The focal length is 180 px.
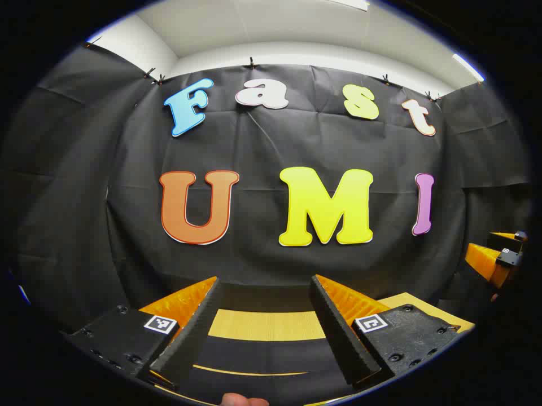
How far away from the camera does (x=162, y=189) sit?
2.073 ft

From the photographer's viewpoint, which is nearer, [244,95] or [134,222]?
[134,222]

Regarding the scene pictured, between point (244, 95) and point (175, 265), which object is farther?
point (244, 95)

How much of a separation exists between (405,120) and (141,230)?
54.17 inches

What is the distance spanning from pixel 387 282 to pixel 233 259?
66.5 centimetres

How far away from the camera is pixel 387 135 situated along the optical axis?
65.8 cm

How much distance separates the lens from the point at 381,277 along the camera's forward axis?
1.953ft

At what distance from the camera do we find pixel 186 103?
70.0 cm

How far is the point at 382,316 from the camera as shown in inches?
2.57

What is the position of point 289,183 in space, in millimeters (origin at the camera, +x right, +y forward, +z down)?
(65, 611, -76)

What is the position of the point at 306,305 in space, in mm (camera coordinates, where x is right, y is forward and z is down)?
(138, 583, 450)

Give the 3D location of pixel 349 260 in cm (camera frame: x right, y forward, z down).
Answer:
(28.8, 58.8, 23.7)

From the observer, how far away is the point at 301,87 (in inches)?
27.43

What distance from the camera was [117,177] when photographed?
0.578 metres

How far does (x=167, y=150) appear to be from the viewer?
2.180 feet

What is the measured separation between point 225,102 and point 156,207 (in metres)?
0.600

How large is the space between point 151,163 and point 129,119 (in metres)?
0.360

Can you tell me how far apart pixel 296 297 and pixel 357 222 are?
1.273 ft

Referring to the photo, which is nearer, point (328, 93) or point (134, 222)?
point (134, 222)

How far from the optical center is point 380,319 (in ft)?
0.204

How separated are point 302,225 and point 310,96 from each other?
649 mm
